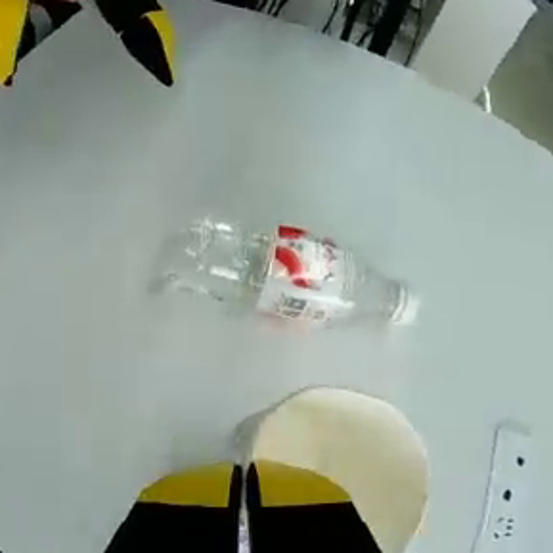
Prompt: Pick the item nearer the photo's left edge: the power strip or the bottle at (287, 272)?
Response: the bottle

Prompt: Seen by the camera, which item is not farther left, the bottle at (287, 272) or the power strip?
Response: the power strip

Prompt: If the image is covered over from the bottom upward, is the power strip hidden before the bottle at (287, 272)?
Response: yes

